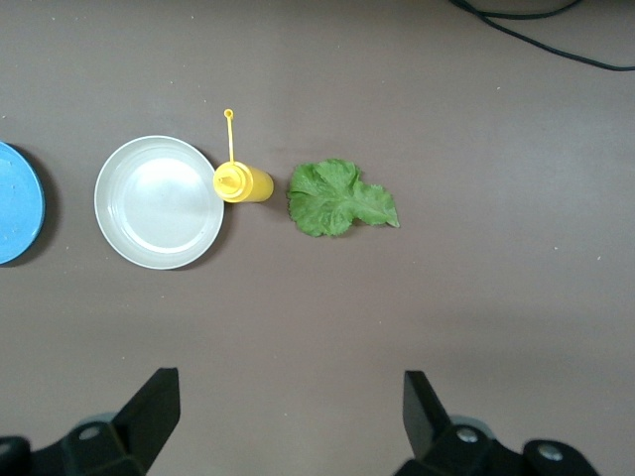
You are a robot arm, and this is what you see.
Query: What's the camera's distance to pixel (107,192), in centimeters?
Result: 57.9cm
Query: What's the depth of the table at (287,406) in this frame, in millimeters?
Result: 612mm
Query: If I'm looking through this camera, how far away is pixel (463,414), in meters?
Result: 0.597m
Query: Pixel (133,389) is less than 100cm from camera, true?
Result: yes
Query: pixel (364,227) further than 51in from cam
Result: no
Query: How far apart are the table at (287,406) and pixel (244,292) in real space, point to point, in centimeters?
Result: 19.6cm
